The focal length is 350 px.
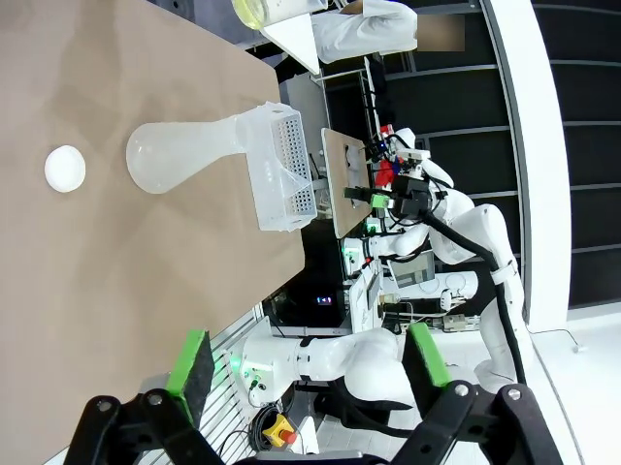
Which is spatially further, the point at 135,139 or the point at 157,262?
the point at 157,262

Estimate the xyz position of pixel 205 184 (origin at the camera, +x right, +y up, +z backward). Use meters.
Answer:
(-0.184, 0.098, -0.597)

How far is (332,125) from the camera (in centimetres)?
474.9

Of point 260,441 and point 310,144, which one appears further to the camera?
point 310,144

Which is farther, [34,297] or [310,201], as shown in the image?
[310,201]

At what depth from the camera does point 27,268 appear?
10.95 inches

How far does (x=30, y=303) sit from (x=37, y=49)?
287 mm

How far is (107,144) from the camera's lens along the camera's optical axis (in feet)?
1.288

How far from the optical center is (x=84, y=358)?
0.332m

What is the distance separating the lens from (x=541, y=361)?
3262mm

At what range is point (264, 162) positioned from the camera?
78.8 cm

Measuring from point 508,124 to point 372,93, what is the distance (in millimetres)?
1890

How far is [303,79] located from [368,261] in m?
2.926

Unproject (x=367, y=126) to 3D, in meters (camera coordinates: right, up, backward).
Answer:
(0.769, 1.510, -4.470)

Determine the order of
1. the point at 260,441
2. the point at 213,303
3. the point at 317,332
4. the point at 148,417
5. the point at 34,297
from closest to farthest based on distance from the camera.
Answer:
1. the point at 148,417
2. the point at 34,297
3. the point at 213,303
4. the point at 260,441
5. the point at 317,332

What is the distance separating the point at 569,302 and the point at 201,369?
552.6cm

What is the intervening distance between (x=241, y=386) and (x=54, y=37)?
847 millimetres

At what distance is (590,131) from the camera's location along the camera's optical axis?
3.451 m

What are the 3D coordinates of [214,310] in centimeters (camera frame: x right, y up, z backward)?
(-16.5, -12.4, -59.2)

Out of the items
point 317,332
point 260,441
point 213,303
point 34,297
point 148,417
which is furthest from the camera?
point 317,332

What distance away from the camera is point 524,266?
4.190 m

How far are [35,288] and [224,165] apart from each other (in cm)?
44.2

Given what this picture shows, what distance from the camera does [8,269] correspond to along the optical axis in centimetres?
25.5
